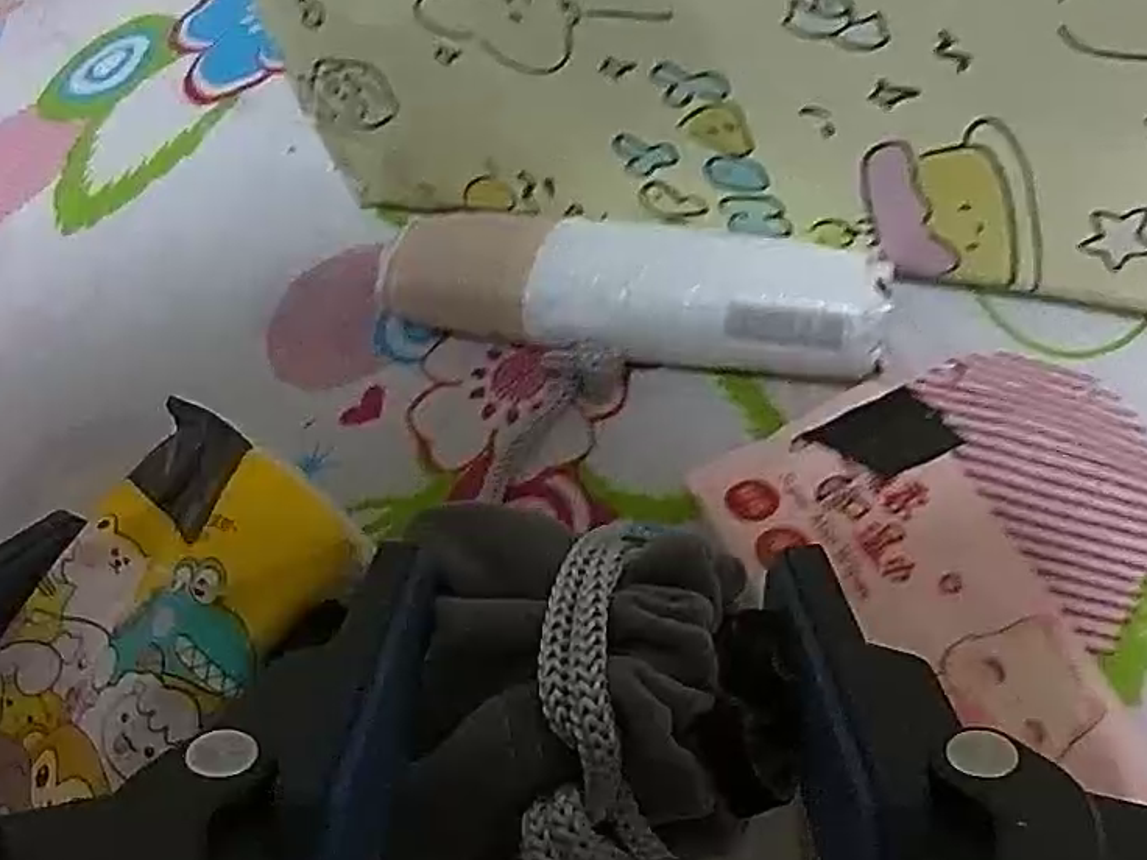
Prompt: Which of the plastic-wrapped roll or the pink tissue pack does not have the other one to its right, from the camera's view?
(a) the pink tissue pack (b) the plastic-wrapped roll
Response: a

Prompt: Scrolling through this picture from its upper end, which of the pink tissue pack or the plastic-wrapped roll do you come across first?
(a) the plastic-wrapped roll (b) the pink tissue pack
Response: a

Prompt: Suppose the pink tissue pack is dragged straight away from the plastic-wrapped roll. Which way does it move in the camera's view, right or left?
(a) right (b) left
Response: a

Prompt: Using a heat-style depth colormap where near is light and far is dark, would the plastic-wrapped roll or the grey drawstring pouch be the lighter patch? Choose the plastic-wrapped roll or the grey drawstring pouch.
(a) the plastic-wrapped roll (b) the grey drawstring pouch
Response: b

Prompt: Which direction should the grey drawstring pouch be pushed, away from the camera or toward the camera, so it ends up the same distance from the lens as the plastic-wrapped roll?
(a) away from the camera (b) toward the camera
Response: a

